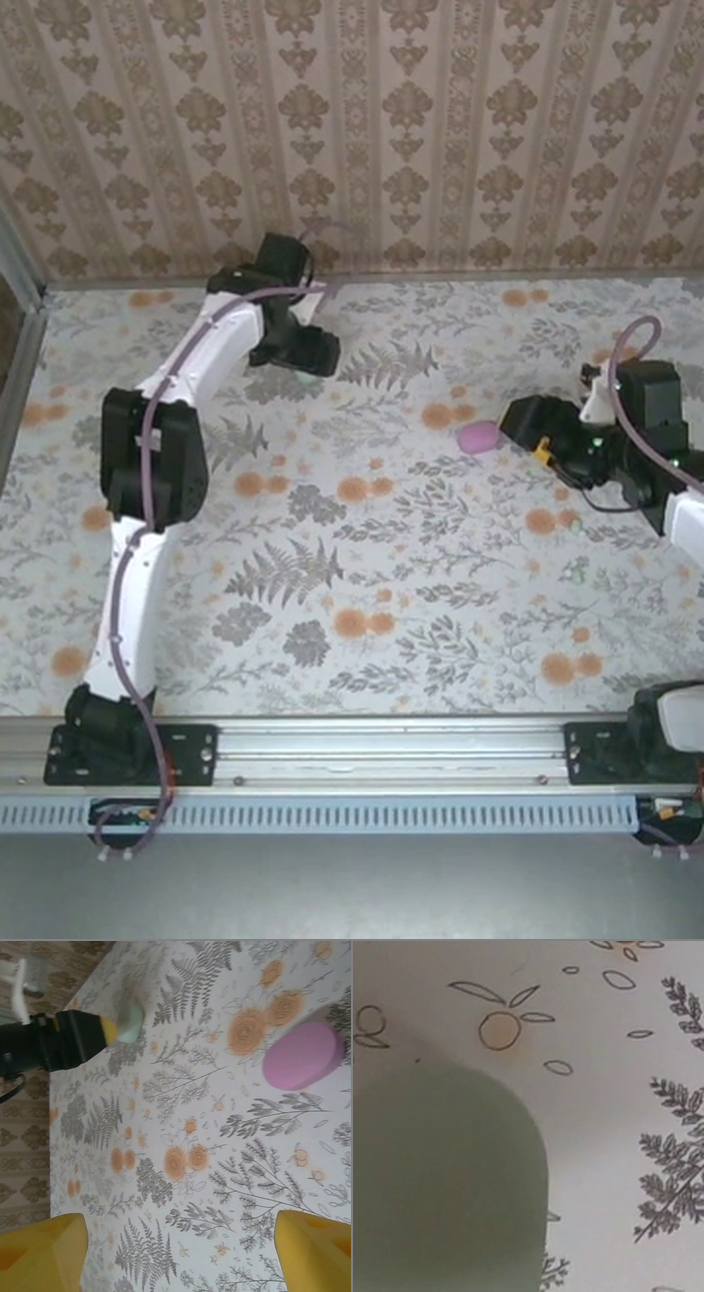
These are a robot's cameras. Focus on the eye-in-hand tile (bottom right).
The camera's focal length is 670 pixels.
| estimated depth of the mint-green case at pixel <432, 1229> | 11.4 cm |
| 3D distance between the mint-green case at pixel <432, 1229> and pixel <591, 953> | 6.8 cm |
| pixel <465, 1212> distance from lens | 11.5 cm |
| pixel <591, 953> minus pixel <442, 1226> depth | 2.9 cm |
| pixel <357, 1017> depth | 13.6 cm |
